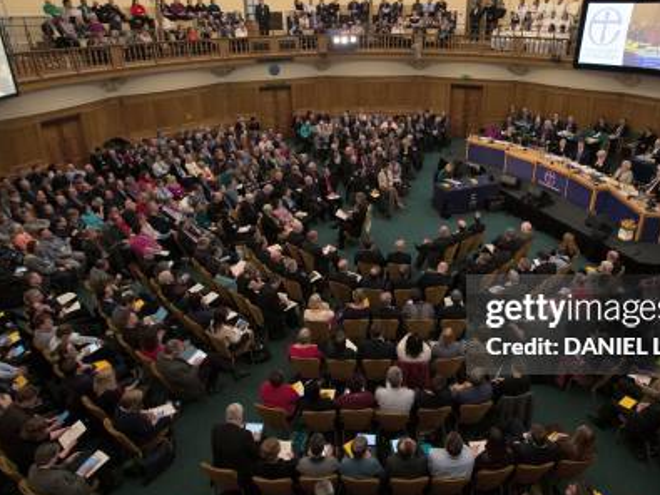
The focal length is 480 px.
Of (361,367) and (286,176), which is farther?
(286,176)

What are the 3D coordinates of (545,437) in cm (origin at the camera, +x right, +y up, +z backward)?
(224, -195, -498)

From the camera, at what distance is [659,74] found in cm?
1283

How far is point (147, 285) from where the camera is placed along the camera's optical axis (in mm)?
9269

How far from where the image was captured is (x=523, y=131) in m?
16.3

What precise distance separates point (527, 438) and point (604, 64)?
13.4 m

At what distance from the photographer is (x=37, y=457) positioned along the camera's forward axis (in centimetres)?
510

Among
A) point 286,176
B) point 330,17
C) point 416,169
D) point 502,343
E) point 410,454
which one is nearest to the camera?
point 410,454

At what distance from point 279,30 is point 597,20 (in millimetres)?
11495

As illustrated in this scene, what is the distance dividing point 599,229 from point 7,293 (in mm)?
11658

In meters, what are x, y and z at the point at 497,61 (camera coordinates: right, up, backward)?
(6.29, 7.00, -17.25)

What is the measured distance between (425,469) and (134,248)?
696 cm

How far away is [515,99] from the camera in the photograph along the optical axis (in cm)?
1816

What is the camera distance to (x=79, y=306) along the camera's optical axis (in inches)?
328

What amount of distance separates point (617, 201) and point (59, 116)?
605 inches

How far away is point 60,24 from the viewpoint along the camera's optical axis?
1423 cm

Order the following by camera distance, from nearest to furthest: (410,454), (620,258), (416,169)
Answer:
(410,454)
(620,258)
(416,169)

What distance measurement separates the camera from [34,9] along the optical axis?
16050 millimetres

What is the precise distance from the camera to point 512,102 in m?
18.3

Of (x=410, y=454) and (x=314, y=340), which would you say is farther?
(x=314, y=340)

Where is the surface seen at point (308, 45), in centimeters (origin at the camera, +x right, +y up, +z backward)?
(-83, 798, -1879)

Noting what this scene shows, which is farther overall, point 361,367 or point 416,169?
point 416,169

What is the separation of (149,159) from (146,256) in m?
5.49
